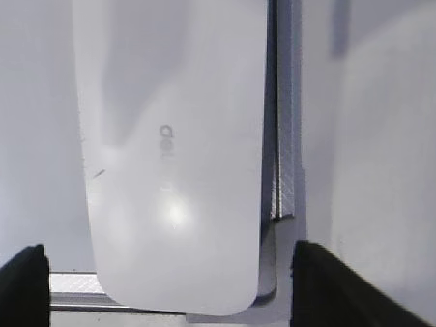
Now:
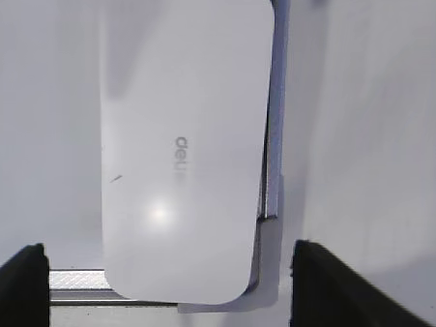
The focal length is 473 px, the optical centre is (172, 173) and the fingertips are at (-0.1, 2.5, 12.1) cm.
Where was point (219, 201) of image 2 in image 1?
[215, 198]
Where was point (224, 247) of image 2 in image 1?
[224, 250]
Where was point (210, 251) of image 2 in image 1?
[208, 254]
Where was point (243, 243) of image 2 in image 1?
[245, 246]
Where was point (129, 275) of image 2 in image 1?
[121, 280]
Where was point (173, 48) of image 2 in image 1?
[152, 24]
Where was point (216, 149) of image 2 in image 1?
[205, 138]
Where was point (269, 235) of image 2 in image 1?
[285, 238]
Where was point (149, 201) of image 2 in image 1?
[138, 198]
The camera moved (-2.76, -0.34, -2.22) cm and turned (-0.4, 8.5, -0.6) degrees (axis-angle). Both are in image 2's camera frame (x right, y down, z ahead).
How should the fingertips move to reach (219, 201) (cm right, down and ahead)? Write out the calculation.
In image 1: (215, 198)
Lens distortion: small
With the camera's turn undone = (215, 198) rotated by (0.4, -8.5, 0.6) degrees = (144, 195)
Disparity in x = 144 - 219 = -75 px
Pixels from centre = 144 - 172 = -28 px
Depth = (focal length * move right - pixels from centre * move ahead) / disparity = (473 * (-2.76) - (-28) * (-2.22)) / (-75) = (-1305.48 - 62.16) / (-75) = -1367.64 / (-75) = 18.2 cm
Right of the camera = (x - centre x) * depth / focal length = (219 - 172) * 18.2 / 473 = 1.8 cm
Down from the camera = (y - centre y) * depth / focal length = (201 - 173) * 18.2 / 473 = 1.1 cm
From the fingertips = (right, down, depth) - fingertips = (1.8, 1.1, 18.2) - (-0.1, 2.5, 12.1) = (1.9, -1.4, 6.1) cm
If I closed now, would that point be between the fingertips? no
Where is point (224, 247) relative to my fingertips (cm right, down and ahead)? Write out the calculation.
In image 1: (224, 250)
Lens distortion: small
With the camera's turn undone = (224, 250) rotated by (0.4, -8.5, 0.6) degrees = (153, 246)
Disparity in x = 153 - 224 = -71 px
Pixels from centre = 153 - 172 = -19 px
Depth = (focal length * move right - pixels from centre * move ahead) / disparity = (473 * (-2.76) - (-19) * (-2.22)) / (-71) = (-1305.48 - 42.18) / (-71) = -1347.66 / (-71) = 19.0 cm
Right of the camera = (x - centre x) * depth / focal length = (224 - 172) * 19.0 / 473 = 2.1 cm
Down from the camera = (y - centre y) * depth / focal length = (247 - 173) * 19.0 / 473 = 3.0 cm
From the fingertips = (right, down, depth) - fingertips = (2.1, 3.0, 19.0) - (-0.1, 2.5, 12.1) = (2.2, 0.5, 6.9) cm
If I closed now, would that point be between the fingertips? no
